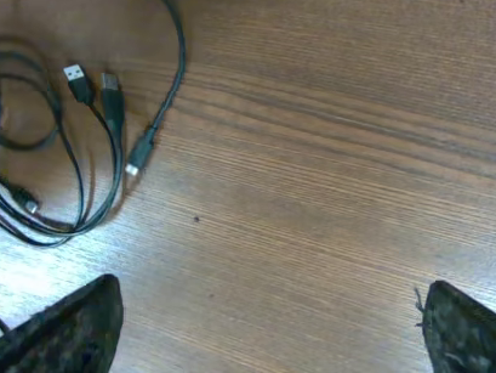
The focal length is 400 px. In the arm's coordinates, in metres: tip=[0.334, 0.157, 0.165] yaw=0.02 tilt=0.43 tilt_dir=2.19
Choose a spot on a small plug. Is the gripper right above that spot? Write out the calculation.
Small plug: pixel (79, 83)
Spot straight below the gripper: (343, 186)
Offset right in the picture ≈ -0.205 m
Offset up in the picture ≈ 0.072 m
Picture right, in the arm's axes = (cos(yaw), sin(yaw)) = (cos(0.02), sin(0.02)) = (1.000, 0.020)
Picture up, in the arm's axes = (-sin(yaw), cos(yaw)) = (-0.020, 1.000)
Move = offset right × picture right + offset up × picture up = -0.205 × (1.000, 0.020) + 0.072 × (-0.020, 1.000) = (-0.206, 0.068) m
Target = tip + move = (0.334, 0.157) + (-0.206, 0.068) = (0.128, 0.225) m
Distance to move = √((-0.206)² + 0.068²) = 0.217 m
Lined up (within 0.02 m)? 0.217 ≥ 0.02, so no
